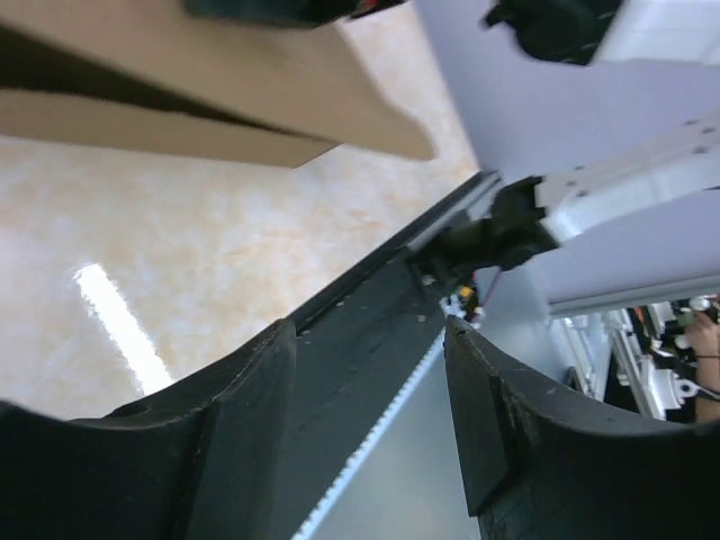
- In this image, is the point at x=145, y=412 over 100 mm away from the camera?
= no
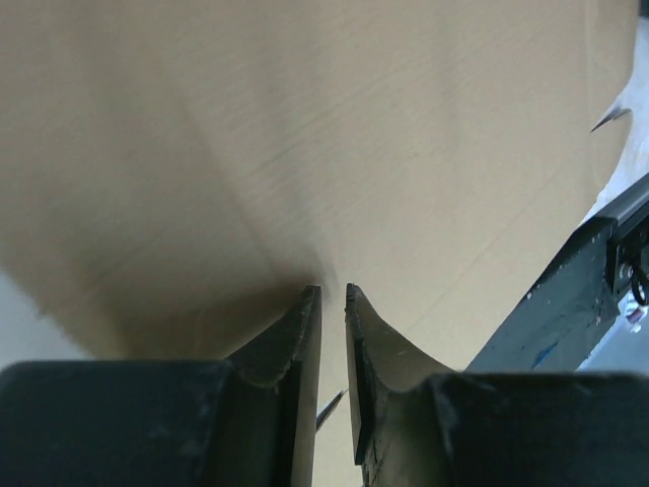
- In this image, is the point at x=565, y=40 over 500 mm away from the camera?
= no
